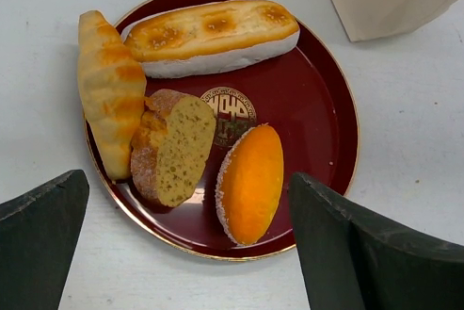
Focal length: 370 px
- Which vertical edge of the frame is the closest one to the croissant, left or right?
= left
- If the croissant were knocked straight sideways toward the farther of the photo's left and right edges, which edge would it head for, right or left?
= right
